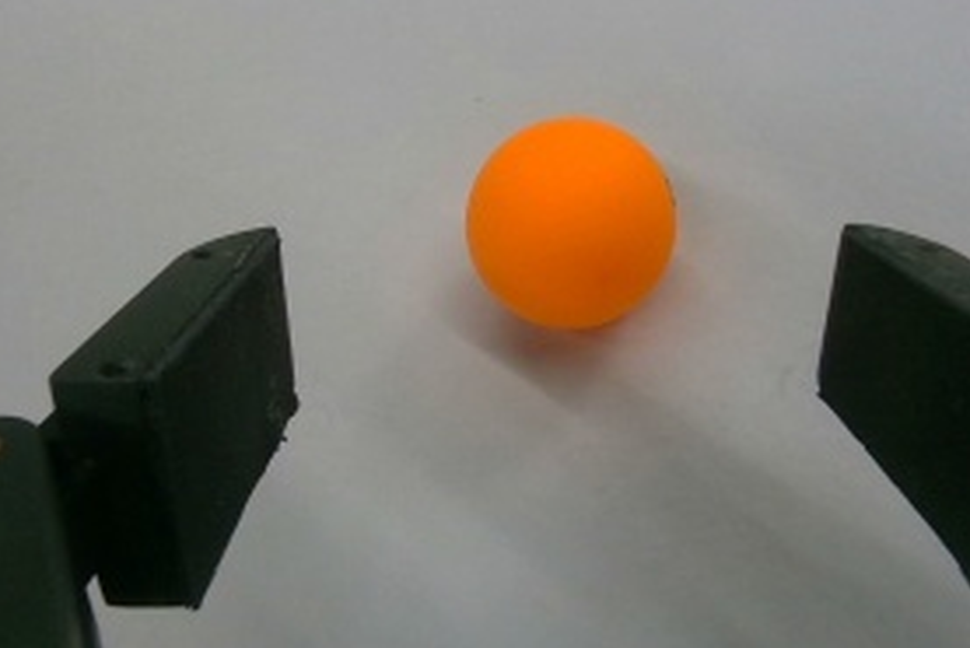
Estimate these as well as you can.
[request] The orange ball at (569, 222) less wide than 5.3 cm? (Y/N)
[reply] Y
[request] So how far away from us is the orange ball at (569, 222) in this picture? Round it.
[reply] I'd estimate 13 cm.
